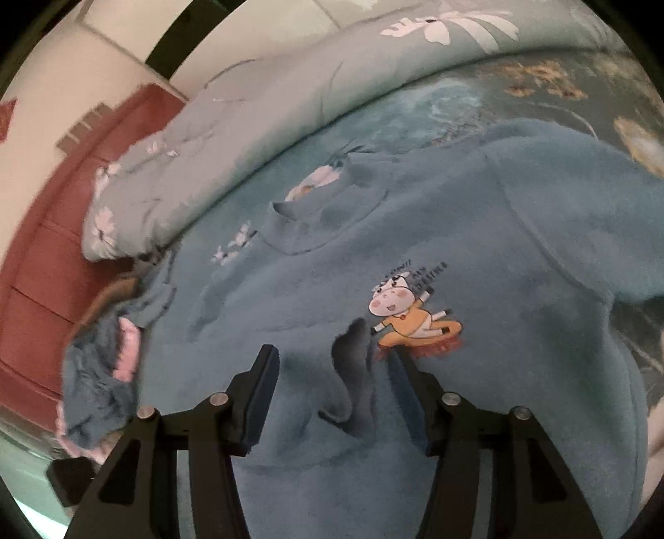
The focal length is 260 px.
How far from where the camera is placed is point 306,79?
0.952 feet

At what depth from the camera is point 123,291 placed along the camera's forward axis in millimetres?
464

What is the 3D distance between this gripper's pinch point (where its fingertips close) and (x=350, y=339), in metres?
0.014

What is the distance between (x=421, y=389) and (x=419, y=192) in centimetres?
12.8

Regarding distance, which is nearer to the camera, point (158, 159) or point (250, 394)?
point (250, 394)

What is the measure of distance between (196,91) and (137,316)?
1563 millimetres

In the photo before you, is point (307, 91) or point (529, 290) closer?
point (529, 290)

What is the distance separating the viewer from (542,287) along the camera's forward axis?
0.088 m

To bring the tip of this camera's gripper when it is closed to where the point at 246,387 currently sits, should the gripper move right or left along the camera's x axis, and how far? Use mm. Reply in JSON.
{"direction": "left", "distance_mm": 32}

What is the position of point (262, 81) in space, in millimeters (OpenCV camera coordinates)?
(-254, -758, 699)

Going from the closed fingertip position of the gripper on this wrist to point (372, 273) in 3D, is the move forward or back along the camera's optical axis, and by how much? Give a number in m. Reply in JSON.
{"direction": "forward", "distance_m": 0.023}

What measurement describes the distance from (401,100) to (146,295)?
22.99 inches

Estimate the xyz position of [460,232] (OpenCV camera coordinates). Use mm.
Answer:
(72, -29, 127)

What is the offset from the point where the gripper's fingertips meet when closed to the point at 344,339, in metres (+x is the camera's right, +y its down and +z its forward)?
(0.006, -0.006, 0.010)

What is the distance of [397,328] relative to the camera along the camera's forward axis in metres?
0.126

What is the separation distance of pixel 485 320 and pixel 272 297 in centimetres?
15.0

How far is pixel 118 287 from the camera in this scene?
0.459m

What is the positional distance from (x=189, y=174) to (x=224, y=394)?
0.551m

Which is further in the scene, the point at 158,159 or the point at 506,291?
the point at 158,159

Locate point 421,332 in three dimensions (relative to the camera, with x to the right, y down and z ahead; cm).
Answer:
(4.4, 2.4, 11.8)

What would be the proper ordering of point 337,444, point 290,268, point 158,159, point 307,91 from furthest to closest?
point 158,159, point 307,91, point 290,268, point 337,444

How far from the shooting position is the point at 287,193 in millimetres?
270

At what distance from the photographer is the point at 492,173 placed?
4.96 inches

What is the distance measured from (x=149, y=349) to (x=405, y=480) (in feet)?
1.495

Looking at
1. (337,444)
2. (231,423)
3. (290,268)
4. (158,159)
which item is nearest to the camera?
(231,423)

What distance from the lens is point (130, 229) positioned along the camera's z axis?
517 mm

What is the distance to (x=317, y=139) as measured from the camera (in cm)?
29.0
